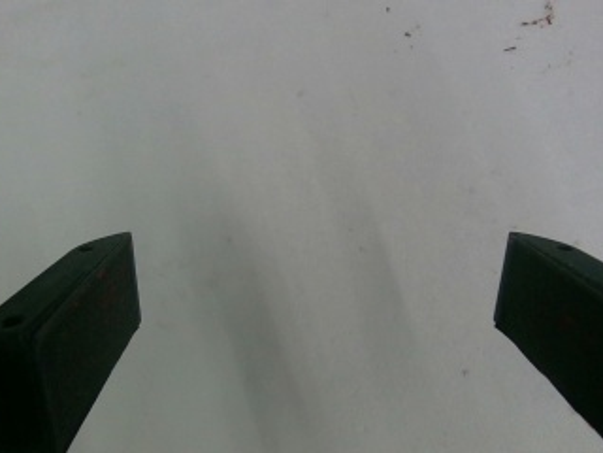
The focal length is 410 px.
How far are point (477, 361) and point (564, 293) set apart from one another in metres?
0.085

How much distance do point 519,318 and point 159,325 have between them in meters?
0.119

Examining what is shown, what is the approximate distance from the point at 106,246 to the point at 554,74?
0.580 feet

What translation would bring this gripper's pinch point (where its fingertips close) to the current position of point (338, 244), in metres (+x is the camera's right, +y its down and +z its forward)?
(0.011, 0.000, 0.044)

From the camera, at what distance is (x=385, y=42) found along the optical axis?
16.7 cm

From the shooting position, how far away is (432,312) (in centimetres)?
15.5

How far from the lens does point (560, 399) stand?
152mm

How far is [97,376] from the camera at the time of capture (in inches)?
2.98

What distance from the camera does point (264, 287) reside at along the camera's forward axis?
0.154 metres

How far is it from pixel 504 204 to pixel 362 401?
91mm

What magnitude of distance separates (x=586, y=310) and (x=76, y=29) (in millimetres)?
193

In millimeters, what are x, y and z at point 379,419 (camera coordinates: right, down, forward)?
(28, 70, 150)

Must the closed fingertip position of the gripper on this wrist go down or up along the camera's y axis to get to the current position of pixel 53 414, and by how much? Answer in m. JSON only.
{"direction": "down", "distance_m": 0.023}

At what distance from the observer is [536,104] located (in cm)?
16.6

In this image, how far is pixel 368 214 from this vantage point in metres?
0.159

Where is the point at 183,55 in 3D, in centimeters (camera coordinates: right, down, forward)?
(-4.8, -6.9, 16.3)

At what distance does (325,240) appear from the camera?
0.157 m

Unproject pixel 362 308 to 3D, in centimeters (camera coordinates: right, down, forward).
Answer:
(2.3, 3.1, 15.4)

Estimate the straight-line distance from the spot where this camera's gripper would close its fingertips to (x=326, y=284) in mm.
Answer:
45

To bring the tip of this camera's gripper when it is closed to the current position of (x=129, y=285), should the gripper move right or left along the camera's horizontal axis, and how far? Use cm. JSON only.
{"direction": "left", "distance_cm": 4.2}

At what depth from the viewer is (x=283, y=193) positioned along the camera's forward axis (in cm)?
15.9

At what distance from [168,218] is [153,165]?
0.022 meters
